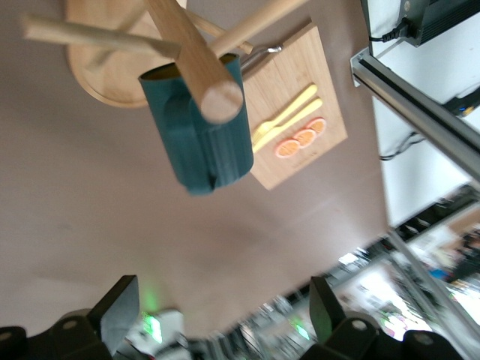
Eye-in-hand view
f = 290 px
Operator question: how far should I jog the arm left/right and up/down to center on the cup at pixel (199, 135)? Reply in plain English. To line the gripper up with the cup at pixel (199, 135), it should move 1.8 centimeters left and 9.1 centimeters up.
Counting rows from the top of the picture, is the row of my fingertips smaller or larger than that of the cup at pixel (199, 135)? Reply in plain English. The row number is larger for the fingertips.
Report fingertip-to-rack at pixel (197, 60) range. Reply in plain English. From the fingertips, the distance to the rack at pixel (197, 60) comes to 13.2 centimeters.
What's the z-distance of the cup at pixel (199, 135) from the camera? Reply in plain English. The camera is separated from the cup at pixel (199, 135) by 19.2 centimeters.
